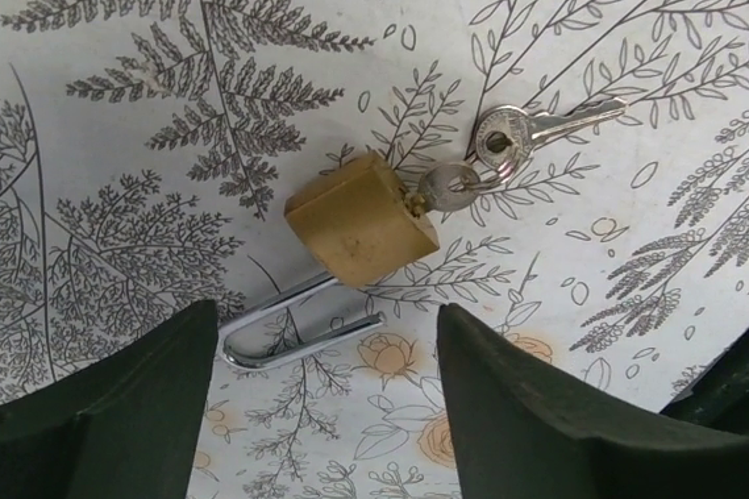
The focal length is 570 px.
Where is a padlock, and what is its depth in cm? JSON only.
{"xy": [358, 221], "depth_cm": 13.2}
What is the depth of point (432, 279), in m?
0.16
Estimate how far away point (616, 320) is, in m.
0.17
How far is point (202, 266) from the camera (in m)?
0.16
